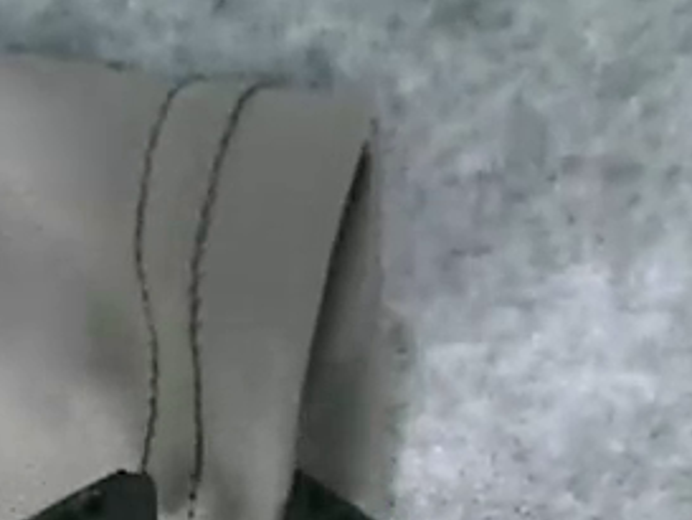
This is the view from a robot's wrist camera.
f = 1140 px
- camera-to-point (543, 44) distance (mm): 124
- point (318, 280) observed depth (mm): 123
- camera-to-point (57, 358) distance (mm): 127
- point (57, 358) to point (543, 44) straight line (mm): 63
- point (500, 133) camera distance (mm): 128
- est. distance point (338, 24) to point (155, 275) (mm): 33
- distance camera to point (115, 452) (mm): 132
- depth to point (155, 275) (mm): 124
